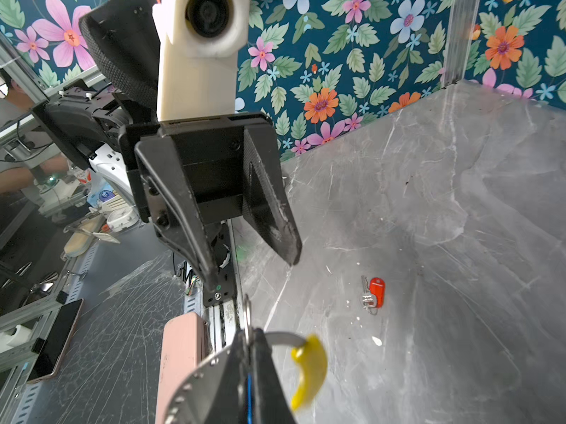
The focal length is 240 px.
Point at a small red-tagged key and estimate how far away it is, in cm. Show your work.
Position in the image: (377, 284)
Edge pixels: (377, 277), (377, 307)
Span in pixels = 307 - 277 = 30 px
Actual span ~ 4.5 cm
Depth = focal length * actual span / span in pixels = 240 * 4.5 / 30 = 36.0 cm
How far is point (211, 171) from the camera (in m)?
0.165
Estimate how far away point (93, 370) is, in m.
0.473
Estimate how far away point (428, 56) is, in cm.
66.9
